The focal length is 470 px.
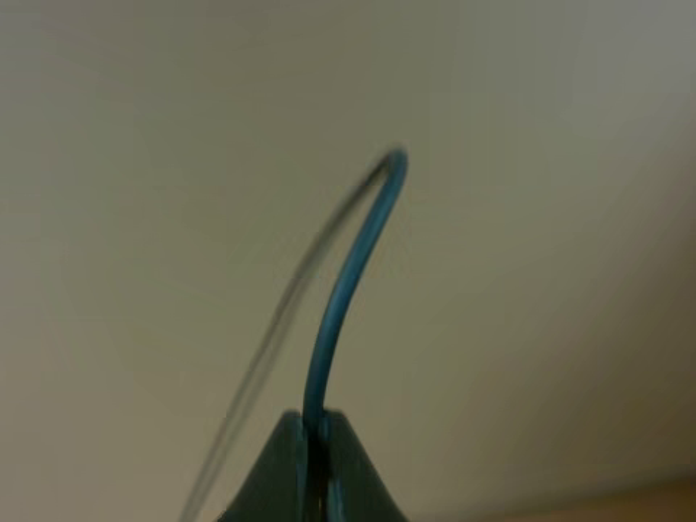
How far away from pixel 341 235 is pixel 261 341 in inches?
4.76

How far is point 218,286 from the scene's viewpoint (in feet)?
1.27

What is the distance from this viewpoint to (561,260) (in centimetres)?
44.9

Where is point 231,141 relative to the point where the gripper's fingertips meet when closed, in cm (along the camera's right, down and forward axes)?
(-8.0, -12.4, 25.0)

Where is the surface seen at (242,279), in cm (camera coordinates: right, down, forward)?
(-8.9, 1.5, 39.0)

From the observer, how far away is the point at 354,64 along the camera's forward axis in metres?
0.34

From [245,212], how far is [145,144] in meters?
0.09

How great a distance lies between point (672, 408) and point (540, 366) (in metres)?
0.20

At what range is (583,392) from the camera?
1.752ft

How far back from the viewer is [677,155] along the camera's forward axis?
0.43 m

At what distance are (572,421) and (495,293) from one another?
21.6cm

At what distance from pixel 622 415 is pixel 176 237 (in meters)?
0.53

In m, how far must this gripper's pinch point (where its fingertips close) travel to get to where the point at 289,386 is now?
0.37

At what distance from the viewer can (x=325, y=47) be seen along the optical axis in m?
0.33

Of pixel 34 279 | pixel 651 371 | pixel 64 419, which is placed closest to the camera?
pixel 34 279

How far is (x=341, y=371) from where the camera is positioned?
451mm

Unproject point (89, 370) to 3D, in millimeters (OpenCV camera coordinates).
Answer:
(-227, 96, 396)

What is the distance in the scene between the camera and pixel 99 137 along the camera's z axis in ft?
1.06

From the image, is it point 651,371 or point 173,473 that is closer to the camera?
point 173,473

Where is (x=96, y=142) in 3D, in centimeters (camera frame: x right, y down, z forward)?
(-18.1, -8.5, 32.5)

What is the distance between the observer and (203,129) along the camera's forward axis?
337 mm

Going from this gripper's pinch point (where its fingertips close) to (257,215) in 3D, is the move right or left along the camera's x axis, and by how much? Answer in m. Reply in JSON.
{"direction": "left", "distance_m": 0.065}

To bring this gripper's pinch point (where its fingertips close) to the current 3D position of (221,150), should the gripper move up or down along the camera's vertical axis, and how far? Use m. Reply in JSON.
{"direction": "up", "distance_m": 0.117}

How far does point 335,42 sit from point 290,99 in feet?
0.17

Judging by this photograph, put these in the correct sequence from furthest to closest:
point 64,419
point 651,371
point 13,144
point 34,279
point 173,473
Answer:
point 651,371 > point 173,473 > point 64,419 > point 34,279 > point 13,144

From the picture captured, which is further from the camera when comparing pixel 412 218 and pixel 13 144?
pixel 412 218

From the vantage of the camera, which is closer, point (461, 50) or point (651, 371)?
point (461, 50)
